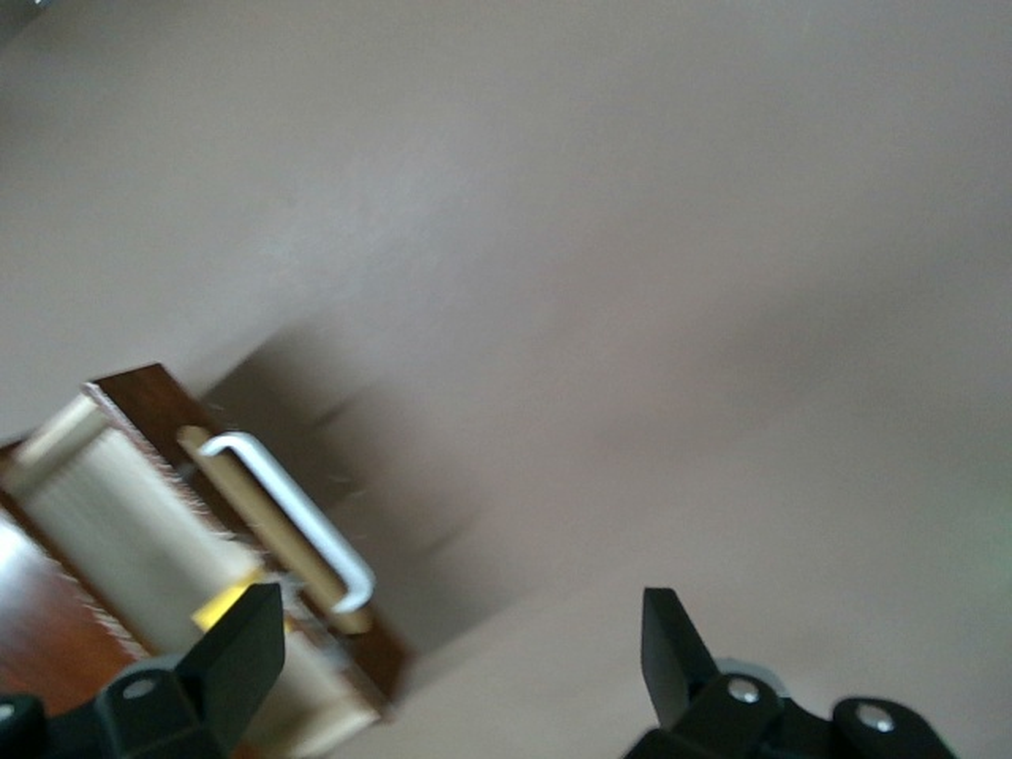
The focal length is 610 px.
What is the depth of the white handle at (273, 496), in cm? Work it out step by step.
Physical span ≈ 16.4 cm
Opposite edges: (223, 435), (363, 603)
Span in pixels = sqrt((363 - 223)^2 + (603 - 435)^2) = 219 px
Distance = focal length * physical span / span in pixels = 610 * 16.4 / 219 = 45.7 cm
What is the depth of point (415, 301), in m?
0.569
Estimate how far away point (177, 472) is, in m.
0.421
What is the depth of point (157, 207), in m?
0.571
